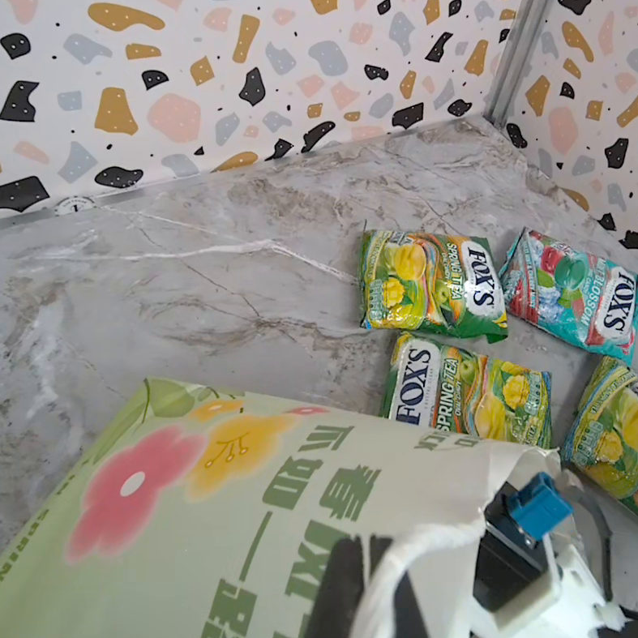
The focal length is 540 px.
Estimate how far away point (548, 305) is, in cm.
55.1
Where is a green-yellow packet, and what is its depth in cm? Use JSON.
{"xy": [460, 391], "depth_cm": 46.1}
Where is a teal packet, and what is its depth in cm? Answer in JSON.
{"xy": [574, 293], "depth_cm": 55.8}
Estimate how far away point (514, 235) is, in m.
0.66
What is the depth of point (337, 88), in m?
0.69
